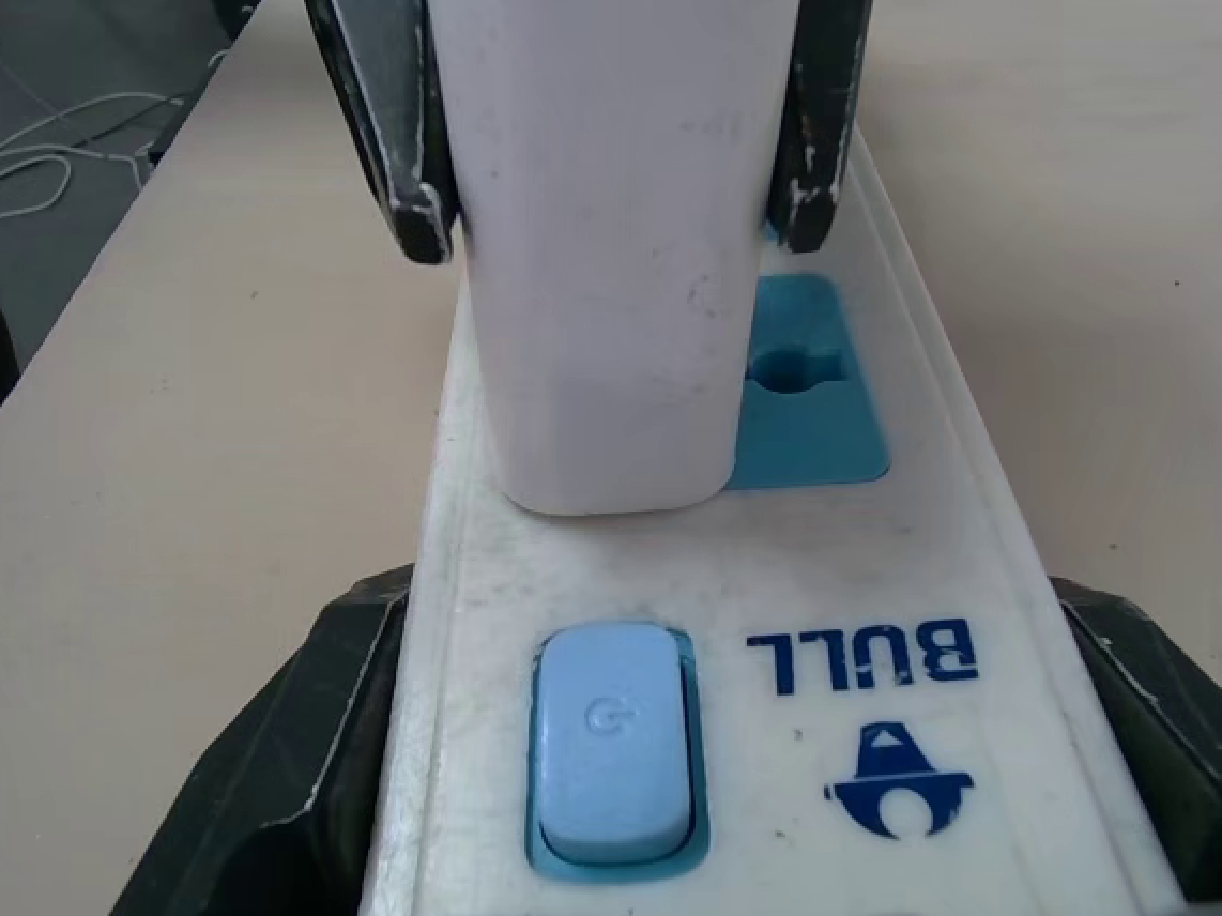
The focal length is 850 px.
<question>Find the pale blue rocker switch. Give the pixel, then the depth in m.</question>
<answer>column 606, row 739, 0.065 m</answer>
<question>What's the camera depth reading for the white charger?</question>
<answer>0.063 m</answer>
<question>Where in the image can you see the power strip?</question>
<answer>column 827, row 572</answer>
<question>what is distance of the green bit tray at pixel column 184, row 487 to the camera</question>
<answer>I don't see a green bit tray.</answer>
